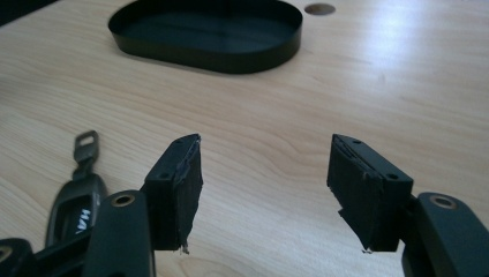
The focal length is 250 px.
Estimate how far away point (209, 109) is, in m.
0.270
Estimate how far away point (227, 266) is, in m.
0.167
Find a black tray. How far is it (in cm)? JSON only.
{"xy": [222, 36], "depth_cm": 36.9}
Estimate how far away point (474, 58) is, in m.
0.289
